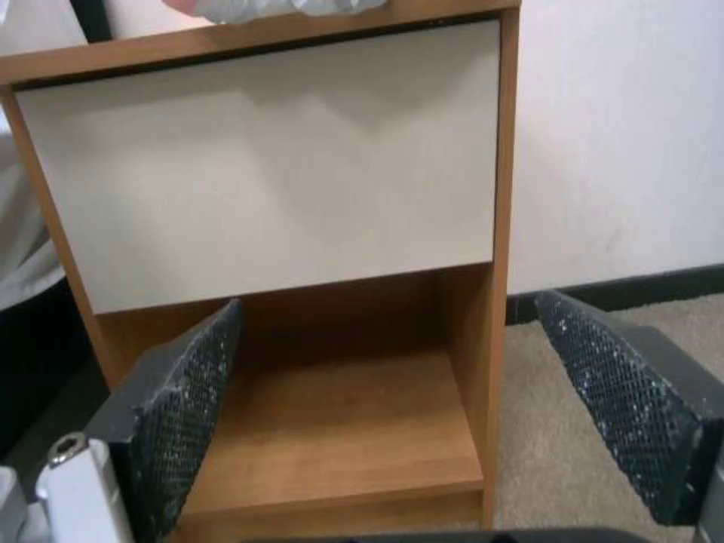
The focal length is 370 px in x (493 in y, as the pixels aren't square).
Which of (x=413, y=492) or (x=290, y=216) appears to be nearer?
(x=290, y=216)

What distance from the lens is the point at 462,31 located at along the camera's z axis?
0.273 meters

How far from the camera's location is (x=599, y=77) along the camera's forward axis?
1.977 ft

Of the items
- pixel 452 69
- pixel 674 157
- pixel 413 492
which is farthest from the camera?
pixel 674 157

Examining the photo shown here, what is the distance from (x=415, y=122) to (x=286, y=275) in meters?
0.152

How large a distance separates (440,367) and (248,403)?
0.981 ft

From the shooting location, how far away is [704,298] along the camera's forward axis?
0.717 metres

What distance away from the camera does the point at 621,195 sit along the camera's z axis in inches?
26.61

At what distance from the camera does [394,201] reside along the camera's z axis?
0.318 meters

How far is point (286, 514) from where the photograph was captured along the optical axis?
459mm

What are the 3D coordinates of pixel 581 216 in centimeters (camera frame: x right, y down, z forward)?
(41.4, -8.6, 68.9)

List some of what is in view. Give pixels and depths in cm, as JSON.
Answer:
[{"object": "table", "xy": [263, 182], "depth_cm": 31.1}]

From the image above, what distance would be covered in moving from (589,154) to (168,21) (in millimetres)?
715

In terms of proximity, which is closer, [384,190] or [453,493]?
[384,190]

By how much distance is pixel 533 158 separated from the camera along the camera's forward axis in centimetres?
64.8

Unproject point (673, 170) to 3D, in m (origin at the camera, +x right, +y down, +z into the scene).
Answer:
(0.565, -0.146, 0.661)

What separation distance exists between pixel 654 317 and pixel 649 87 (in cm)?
31.9

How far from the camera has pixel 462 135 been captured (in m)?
0.299
